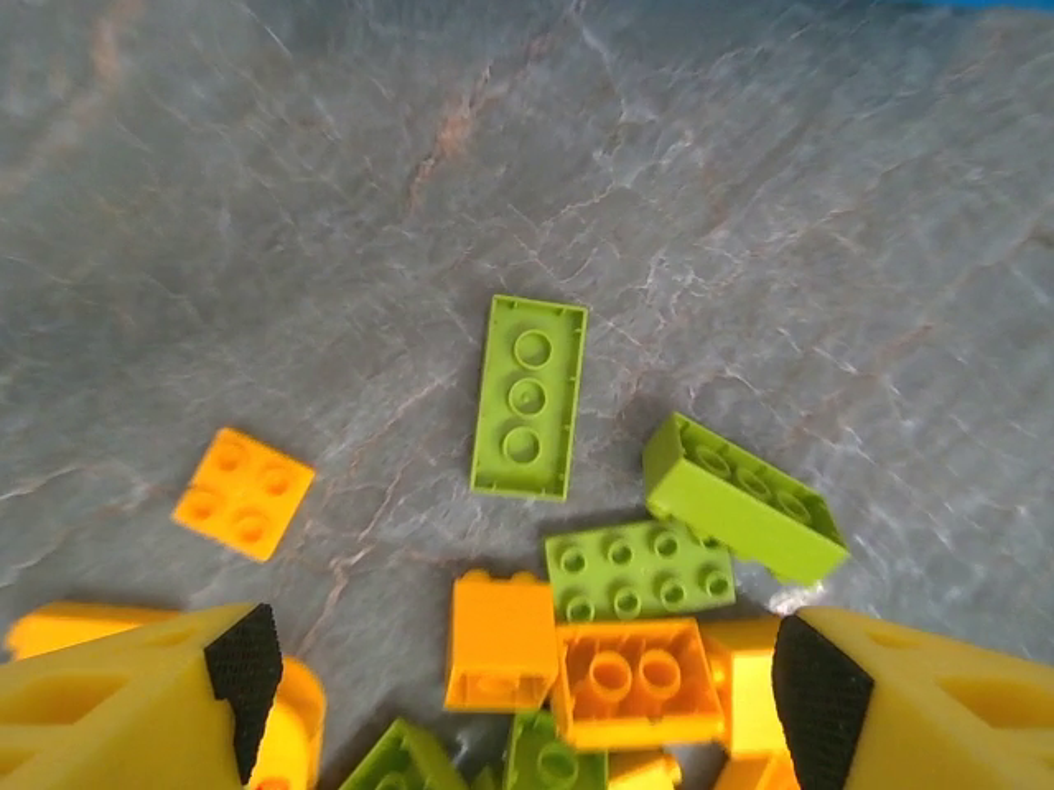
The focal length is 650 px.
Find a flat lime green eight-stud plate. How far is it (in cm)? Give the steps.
Pixel: (639, 571)
Opposite edges: (633, 522), (647, 616)
Span in the image = sqrt((647 - 633)^2 + (616 - 522)^2) = 95 px
Real span: about 3.1 cm
Distance from the camera = focal length * real span / span in the image = 650 * 3.1 / 95 = 21.2 cm
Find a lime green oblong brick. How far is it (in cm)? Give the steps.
Pixel: (745, 499)
Opposite edges: (644, 452), (842, 563)
Span in the image = sqrt((842 - 644)^2 + (563 - 452)^2) = 227 px
Real span: about 7.0 cm
Distance from the camera = focal length * real span / span in the image = 650 * 7.0 / 227 = 20.0 cm
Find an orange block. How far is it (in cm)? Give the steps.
Pixel: (501, 641)
Opposite edges: (499, 709), (508, 580)
Span in the image = sqrt((508 - 499)^2 + (709 - 580)^2) = 129 px
Real span: about 4.1 cm
Distance from the camera = focal length * real span / span in the image = 650 * 4.1 / 129 = 20.7 cm
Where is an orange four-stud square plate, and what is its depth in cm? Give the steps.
Pixel: (244, 492)
Opposite edges: (195, 470), (292, 519)
Span in the image = sqrt((292 - 195)^2 + (519 - 470)^2) = 109 px
Real span: about 3.3 cm
Distance from the camera = focal length * real span / span in the image = 650 * 3.3 / 109 = 19.7 cm
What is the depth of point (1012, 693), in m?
0.069
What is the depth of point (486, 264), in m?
0.222
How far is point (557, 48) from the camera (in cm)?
22.9
